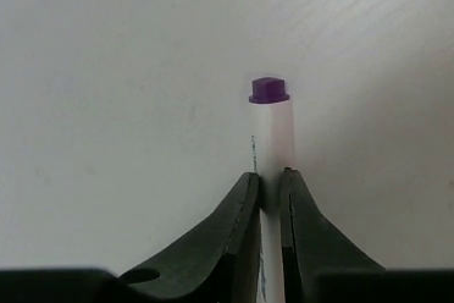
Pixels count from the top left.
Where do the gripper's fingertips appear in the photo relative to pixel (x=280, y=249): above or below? above
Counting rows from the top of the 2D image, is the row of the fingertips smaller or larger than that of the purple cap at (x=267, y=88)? larger
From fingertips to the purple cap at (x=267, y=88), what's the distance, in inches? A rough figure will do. 1 inch
